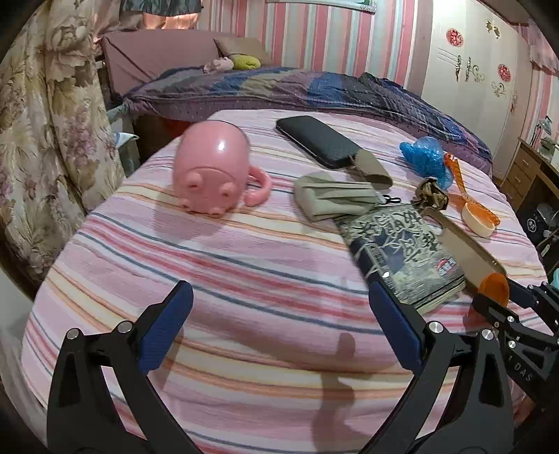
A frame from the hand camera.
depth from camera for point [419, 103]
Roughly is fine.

about 101 cm

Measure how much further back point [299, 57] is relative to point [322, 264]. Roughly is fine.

about 197 cm

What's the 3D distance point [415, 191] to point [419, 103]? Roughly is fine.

about 126 cm

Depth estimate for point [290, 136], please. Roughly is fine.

about 32 cm

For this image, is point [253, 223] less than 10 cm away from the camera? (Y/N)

N

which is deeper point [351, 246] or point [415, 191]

point [415, 191]

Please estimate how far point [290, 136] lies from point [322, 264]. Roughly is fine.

about 23 cm

